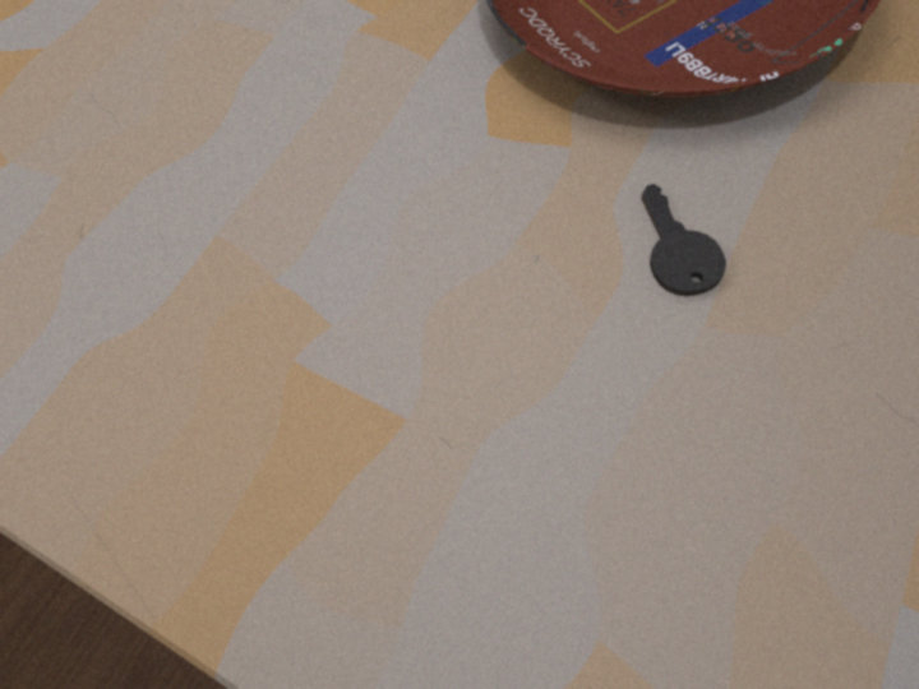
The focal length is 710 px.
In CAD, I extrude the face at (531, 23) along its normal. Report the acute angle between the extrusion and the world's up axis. Approx. 29°.
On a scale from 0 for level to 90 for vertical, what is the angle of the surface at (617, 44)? Approx. 0°.
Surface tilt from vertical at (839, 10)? Approx. 57°.
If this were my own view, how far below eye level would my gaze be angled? Approx. 62°.
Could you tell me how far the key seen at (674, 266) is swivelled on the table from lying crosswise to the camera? Approx. 67°.
